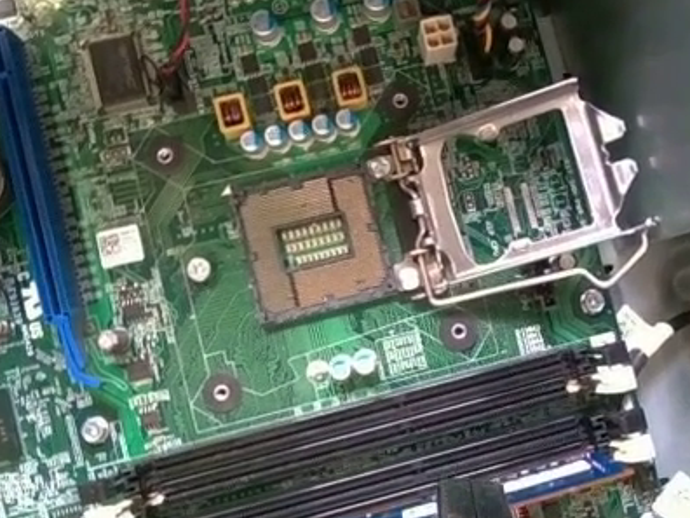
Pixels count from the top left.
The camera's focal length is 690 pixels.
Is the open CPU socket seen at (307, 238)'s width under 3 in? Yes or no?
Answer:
Yes
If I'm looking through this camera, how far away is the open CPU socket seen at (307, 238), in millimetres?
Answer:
214 mm
